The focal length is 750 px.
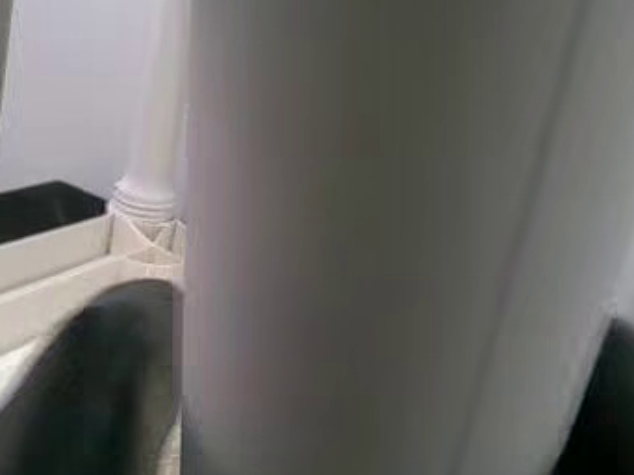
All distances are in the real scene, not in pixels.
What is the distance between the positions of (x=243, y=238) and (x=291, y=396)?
0.042ft

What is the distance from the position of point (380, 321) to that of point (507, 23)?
23 mm

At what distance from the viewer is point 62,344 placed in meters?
0.073

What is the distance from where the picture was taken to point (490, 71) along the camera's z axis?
55 millimetres

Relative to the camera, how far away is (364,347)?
0.184 feet

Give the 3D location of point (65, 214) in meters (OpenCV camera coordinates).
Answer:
(-0.237, -0.022, 0.688)

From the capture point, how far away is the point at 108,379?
6.8cm

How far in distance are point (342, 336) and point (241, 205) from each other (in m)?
0.012

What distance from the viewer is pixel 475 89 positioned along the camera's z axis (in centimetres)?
5.6

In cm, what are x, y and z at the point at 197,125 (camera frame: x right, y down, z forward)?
(-1.0, -0.9, 5.9)

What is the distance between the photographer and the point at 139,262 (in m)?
0.551

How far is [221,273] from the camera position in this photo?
59 millimetres

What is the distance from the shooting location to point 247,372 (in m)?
0.060

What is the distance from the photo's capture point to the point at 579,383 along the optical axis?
0.212 ft

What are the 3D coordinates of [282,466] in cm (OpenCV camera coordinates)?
(-0.3, 1.9, 6.1)
